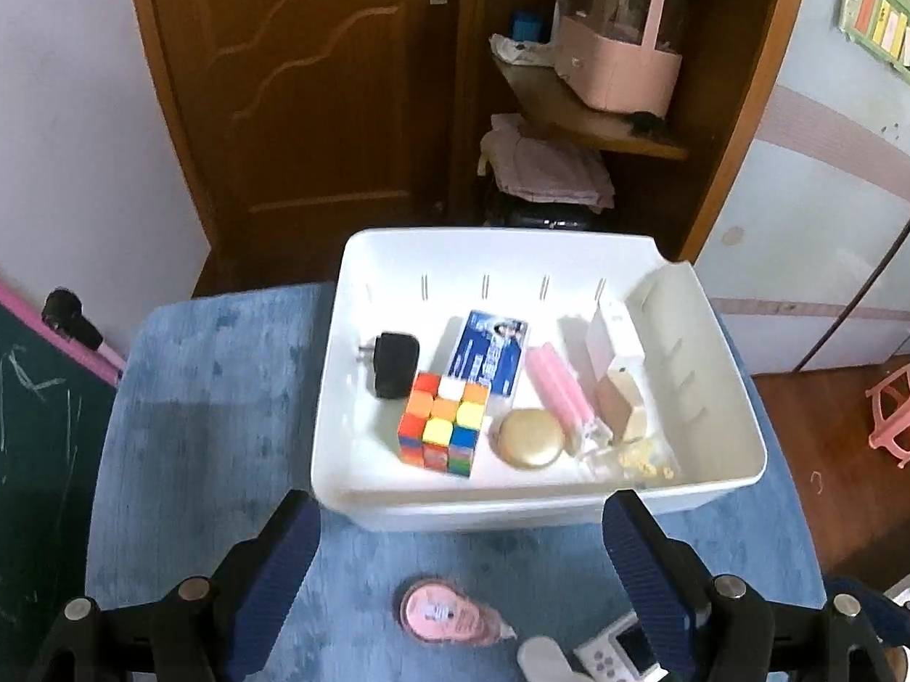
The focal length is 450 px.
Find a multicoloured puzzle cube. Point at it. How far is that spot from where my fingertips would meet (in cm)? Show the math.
Where the fingertips would meet: pixel (456, 496), depth ≈ 13.1 cm
Multicoloured puzzle cube: pixel (441, 422), depth ≈ 29.6 cm
Ahead = object depth − fingertip depth = 29.6 − 13.1 = 16.5 cm
Right of the fingertips ≈ -1.0 cm
Down from the fingertips ≈ -0.7 cm
Total distance = √(ahead² + right² + down²) = √(16.5² + (-1.0)² + (-0.7)²) = 16.5 cm
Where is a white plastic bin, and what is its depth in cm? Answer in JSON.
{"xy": [417, 281], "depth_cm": 40.3}
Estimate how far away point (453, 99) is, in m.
1.02
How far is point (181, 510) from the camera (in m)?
0.30
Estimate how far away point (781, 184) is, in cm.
59.5
